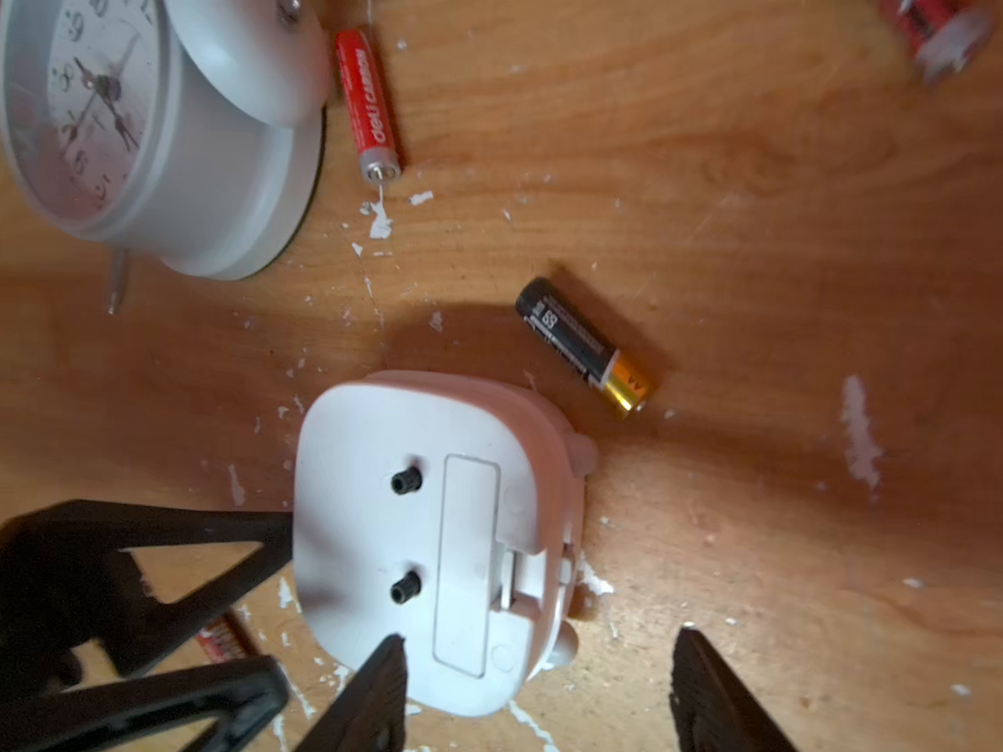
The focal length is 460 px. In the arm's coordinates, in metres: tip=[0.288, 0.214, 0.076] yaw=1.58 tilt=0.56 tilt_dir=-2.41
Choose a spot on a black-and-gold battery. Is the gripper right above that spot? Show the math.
Black-and-gold battery: pixel (552, 315)
Spot straight below the gripper: (617, 552)
Offset right in the picture ≈ -0.017 m
Offset up in the picture ≈ 0.071 m
Picture right, in the arm's axes = (cos(yaw), sin(yaw)) = (cos(1.58), sin(1.58)) = (-0.009, 1.000)
Picture up, in the arm's axes = (-sin(yaw), cos(yaw)) = (-1.000, -0.009)
Move = offset right × picture right + offset up × picture up = -0.017 × (-0.009, 1.000) + 0.071 × (-1.000, -0.009) = (-0.071, -0.018) m
Target = tip + move = (0.288, 0.214) + (-0.071, -0.018) = (0.217, 0.196) m
Length of the move = √((-0.071)² + (-0.018)²) = 0.073 m
Lined up (within 0.02 m)? 0.073 ≥ 0.02, so no
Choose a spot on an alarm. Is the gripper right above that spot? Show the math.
Alarm: pixel (162, 103)
Spot straight below the gripper: (617, 552)
Offset right in the picture ≈ -0.131 m
Offset up in the picture ≈ 0.132 m
Picture right, in the arm's axes = (cos(yaw), sin(yaw)) = (cos(1.58), sin(1.58)) = (-0.009, 1.000)
Picture up, in the arm's axes = (-sin(yaw), cos(yaw)) = (-1.000, -0.009)
Move = offset right × picture right + offset up × picture up = -0.131 × (-0.009, 1.000) + 0.132 × (-1.000, -0.009) = (-0.131, -0.132) m
Target = tip + move = (0.288, 0.214) + (-0.131, -0.132) = (0.157, 0.082) m
Length of the move = √((-0.131)² + (-0.132)²) = 0.186 m
Lined up (within 0.02 m)? 0.186 ≥ 0.02, so no
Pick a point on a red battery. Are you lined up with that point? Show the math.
Red battery: pixel (365, 97)
Spot straight below the gripper: (617, 552)
Offset right in the picture ≈ -0.089 m
Offset up in the picture ≈ 0.146 m
Picture right, in the arm's axes = (cos(yaw), sin(yaw)) = (cos(1.58), sin(1.58)) = (-0.009, 1.000)
Picture up, in the arm's axes = (-sin(yaw), cos(yaw)) = (-1.000, -0.009)
Move = offset right × picture right + offset up × picture up = -0.089 × (-0.009, 1.000) + 0.146 × (-1.000, -0.009) = (-0.145, -0.090) m
Target = tip + move = (0.288, 0.214) + (-0.145, -0.090) = (0.143, 0.124) m
Length of the move = √((-0.145)² + (-0.090)²) = 0.171 m
Lined up (within 0.02 m)? 0.171 ≥ 0.02, so no
